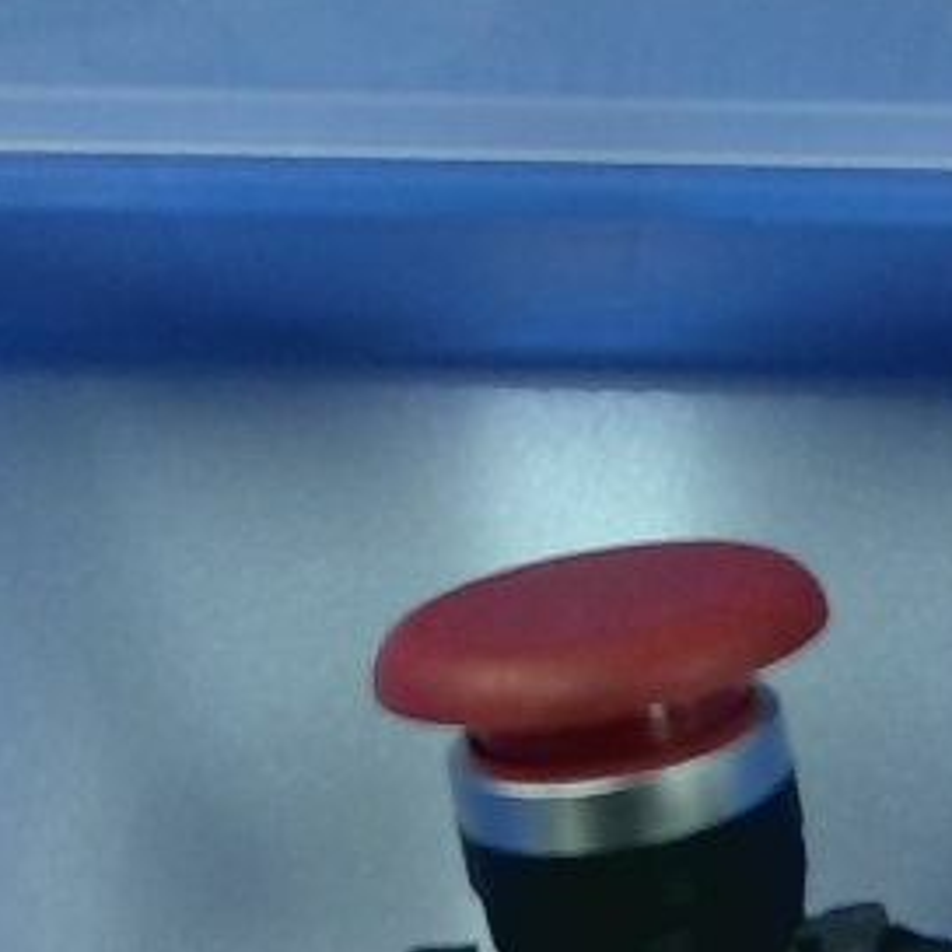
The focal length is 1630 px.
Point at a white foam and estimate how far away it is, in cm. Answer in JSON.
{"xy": [155, 845], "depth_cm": 19.4}
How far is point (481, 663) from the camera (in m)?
0.138
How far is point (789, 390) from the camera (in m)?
0.188
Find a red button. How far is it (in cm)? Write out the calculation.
Position in the image: (607, 635)
Edges: (374, 677), (824, 608)
Size in the image = √((824 - 374)² + (677 - 608)²) = 455 px
Real size ≈ 4.1 cm
Distance = focal length · real size / size in the image = 1630 · 4.1 / 455 = 14.7 cm
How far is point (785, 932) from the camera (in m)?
0.140
